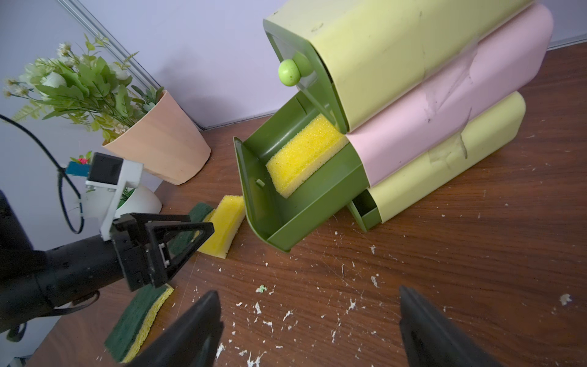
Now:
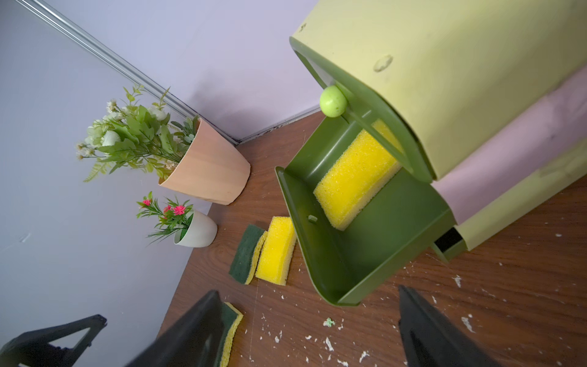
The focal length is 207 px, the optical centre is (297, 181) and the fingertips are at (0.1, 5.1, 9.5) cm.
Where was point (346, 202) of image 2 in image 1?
[292, 171]
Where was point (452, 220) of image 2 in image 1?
[364, 176]
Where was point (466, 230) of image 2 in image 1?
[378, 197]
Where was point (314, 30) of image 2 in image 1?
[282, 14]
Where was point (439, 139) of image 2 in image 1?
[347, 83]
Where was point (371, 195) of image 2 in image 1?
[313, 169]
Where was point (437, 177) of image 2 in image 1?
[349, 127]
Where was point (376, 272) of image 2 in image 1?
[302, 213]
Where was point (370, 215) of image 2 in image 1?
[309, 184]
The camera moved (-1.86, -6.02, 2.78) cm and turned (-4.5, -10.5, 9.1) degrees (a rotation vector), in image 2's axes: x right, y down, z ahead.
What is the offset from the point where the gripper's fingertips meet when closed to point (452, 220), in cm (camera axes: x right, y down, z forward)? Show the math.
In image 1: (364, 176)
Lens distortion: small
Without the rotation = (364, 176) rotated by (4.5, 10.5, -9.1) degrees = (406, 144)
Shift in y = 144 − 220 = -76 px
Pixels from centre = 144 − 181 = -37 px
Depth = (focal length × move down − pixels from centre × move ahead) ÷ shift = (207 × (-6.02) − (-37) × 2.78) ÷ (-76) = (-1246.14 − (-102.86)) ÷ (-76) = -1143.28 ÷ (-76) = 15.0 cm
Right of the camera ≈ 11.2 cm
Down from the camera ≈ 2.6 cm
Offset = (right, down, depth) − fingertips = (11.2, 2.6, 15.0) − (0.1, 5.1, 9.5) = (11.1, -2.5, 5.5) cm
Would the fingertips close on that exact spot? no
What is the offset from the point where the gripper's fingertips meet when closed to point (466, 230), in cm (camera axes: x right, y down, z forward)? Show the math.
In image 1: (378, 197)
Lens distortion: small
Without the rotation = (378, 197) rotated by (4.5, 10.5, -9.1) degrees = (426, 164)
Shift in y = 164 − 230 = -66 px
Pixels from centre = 164 − 181 = -17 px
Depth = (focal length × move down − pixels from centre × move ahead) ÷ shift = (207 × (-6.02) − (-17) × 2.78) ÷ (-66) = (-1246.14 − (-47.26)) ÷ (-66) = -1198.88 ÷ (-66) = 18.2 cm
Right of the camera ≈ 14.9 cm
Down from the camera ≈ 4.0 cm
Offset = (right, down, depth) − fingertips = (14.9, 4.0, 18.2) − (0.1, 5.1, 9.5) = (14.8, -1.1, 8.7) cm
Would the fingertips close on that exact spot? no
